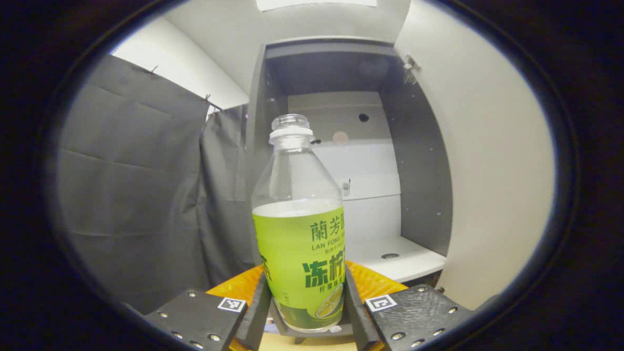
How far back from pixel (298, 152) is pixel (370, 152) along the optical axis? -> roughly 29.0 cm
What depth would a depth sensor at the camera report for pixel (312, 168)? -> roughly 9.9 cm
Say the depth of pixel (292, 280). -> roughly 7.9 cm
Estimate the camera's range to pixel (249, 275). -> roughly 10.4 cm
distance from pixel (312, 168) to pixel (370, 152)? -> roughly 33.2 cm
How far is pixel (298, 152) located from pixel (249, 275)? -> roughly 11.3 cm
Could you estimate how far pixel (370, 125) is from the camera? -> roughly 40.6 cm
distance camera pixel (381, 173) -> roughly 38.5 cm
